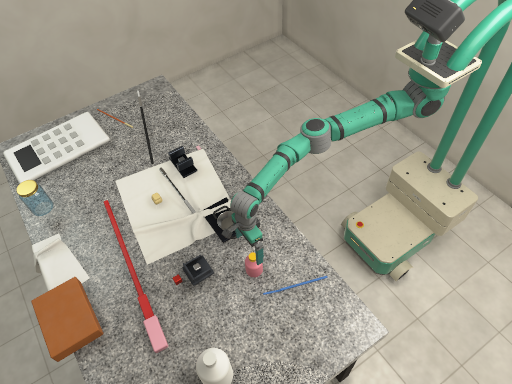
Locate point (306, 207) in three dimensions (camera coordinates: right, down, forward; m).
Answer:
(0.339, 0.104, 2.753)

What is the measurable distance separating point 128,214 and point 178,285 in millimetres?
445

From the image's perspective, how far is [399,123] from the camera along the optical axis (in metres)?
3.190

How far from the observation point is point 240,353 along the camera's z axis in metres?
1.486

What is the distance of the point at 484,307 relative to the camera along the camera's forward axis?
2294 mm

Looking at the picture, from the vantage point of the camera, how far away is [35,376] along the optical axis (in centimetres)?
217.8

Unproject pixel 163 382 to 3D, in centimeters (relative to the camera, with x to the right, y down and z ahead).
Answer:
(-32.4, 66.8, 143.8)

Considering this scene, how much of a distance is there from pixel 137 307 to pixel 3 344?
122.9 cm

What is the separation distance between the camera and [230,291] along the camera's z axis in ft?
5.351

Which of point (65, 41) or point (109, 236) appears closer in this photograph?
point (109, 236)

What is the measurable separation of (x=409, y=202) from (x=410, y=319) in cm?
65.8

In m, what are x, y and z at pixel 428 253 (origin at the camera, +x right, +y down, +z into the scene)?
(1.055, 0.376, 2.509)

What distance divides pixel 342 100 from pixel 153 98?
1667 millimetres

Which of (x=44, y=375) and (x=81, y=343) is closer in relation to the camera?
(x=81, y=343)

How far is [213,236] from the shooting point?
1788mm

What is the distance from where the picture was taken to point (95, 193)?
1960 millimetres

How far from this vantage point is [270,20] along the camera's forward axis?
12.468ft

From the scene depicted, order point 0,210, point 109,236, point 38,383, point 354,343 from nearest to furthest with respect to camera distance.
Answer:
point 354,343, point 109,236, point 38,383, point 0,210

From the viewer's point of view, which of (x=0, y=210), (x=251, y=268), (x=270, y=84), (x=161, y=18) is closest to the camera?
(x=251, y=268)

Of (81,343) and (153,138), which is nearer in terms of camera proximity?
(81,343)

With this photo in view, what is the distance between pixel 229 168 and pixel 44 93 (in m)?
1.868

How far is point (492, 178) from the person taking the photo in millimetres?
2698

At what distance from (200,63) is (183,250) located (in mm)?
2381
